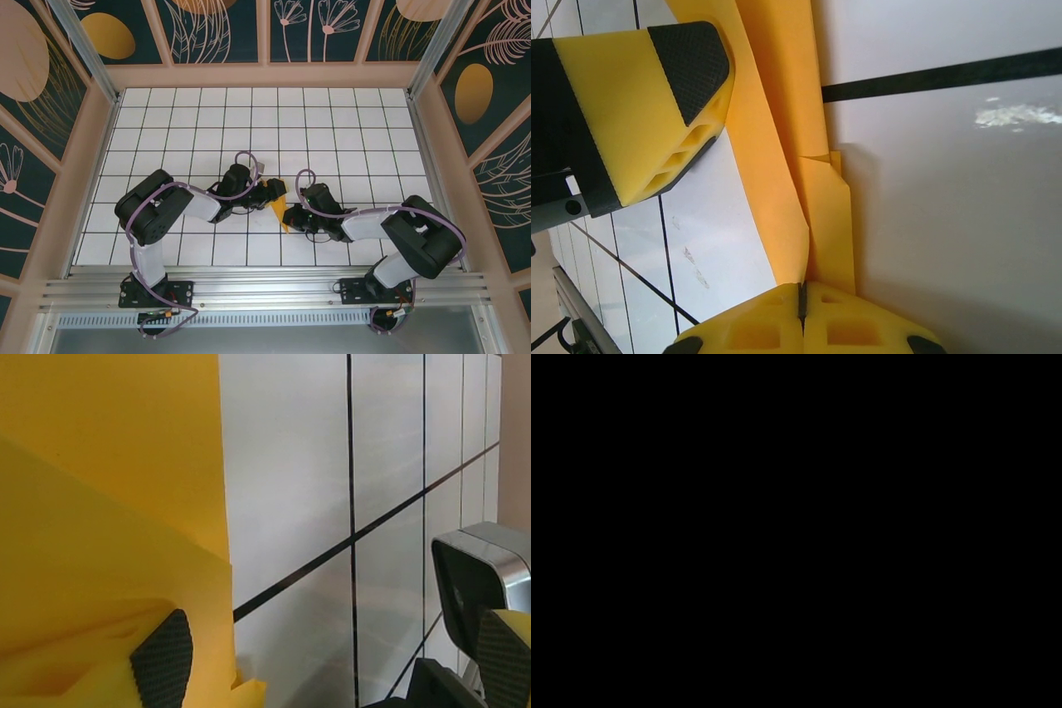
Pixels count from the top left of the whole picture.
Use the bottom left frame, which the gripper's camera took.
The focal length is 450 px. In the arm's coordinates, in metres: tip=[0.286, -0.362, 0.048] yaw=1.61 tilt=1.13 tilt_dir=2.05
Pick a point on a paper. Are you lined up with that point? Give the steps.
Paper: pixel (79, 474)
Going straight down, the gripper lands at: (213, 602)
Error right in the picture: about -0.033 m
Error up in the picture: about 0.034 m
Picture right, in the arm's axes = (cos(yaw), sin(yaw)) = (cos(1.61), sin(1.61)) = (-0.039, 0.999)
Picture up, in the arm's axes = (-sin(yaw), cos(yaw)) = (-0.999, -0.039)
Move = error right * picture right + error up * picture up = -0.033 * (-0.039, 0.999) + 0.034 * (-0.999, -0.039) = (-0.033, -0.034) m
New position = tip + move = (0.286, -0.362) + (-0.033, -0.034) = (0.253, -0.396) m
Length of the move = sqrt((-0.033)^2 + (-0.034)^2) = 0.047 m
Lined up (within 0.02 m)? 0.047 >= 0.02, so no
